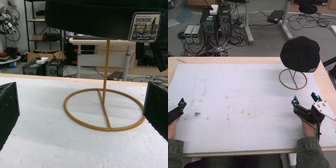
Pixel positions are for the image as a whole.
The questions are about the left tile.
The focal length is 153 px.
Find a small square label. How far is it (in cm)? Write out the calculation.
Location: (144, 26)
Opposite edges: (131, 24), (159, 28)
Apparent size = √((159 - 131)² + (28 - 24)²) = 28 px
Physical size ≈ 3.0 cm
Distance = focal length · physical size / apparent size = 153 · 3.0 / 28 = 16.4 cm
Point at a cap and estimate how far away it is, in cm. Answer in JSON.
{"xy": [109, 13], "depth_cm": 17.6}
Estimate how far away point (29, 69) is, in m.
1.64
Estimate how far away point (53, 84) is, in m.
0.42
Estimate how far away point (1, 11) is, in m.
2.99
